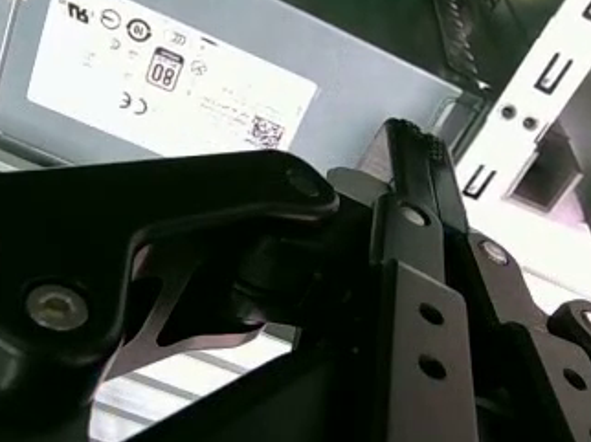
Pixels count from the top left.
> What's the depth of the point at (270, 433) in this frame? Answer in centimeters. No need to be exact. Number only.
8
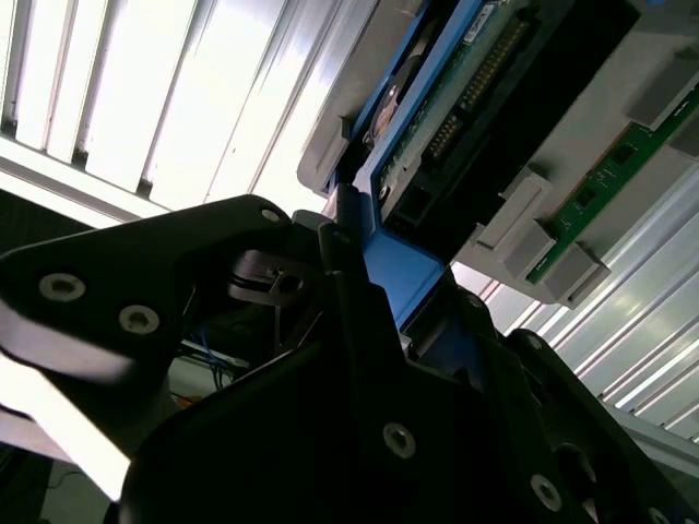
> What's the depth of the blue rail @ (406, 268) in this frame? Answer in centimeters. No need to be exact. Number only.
11
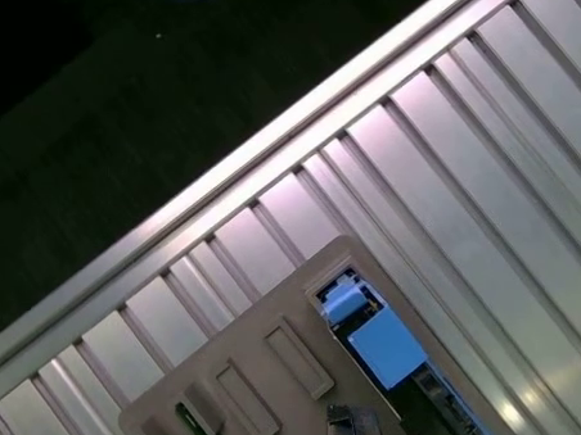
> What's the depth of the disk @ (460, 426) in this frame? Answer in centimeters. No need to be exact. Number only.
20
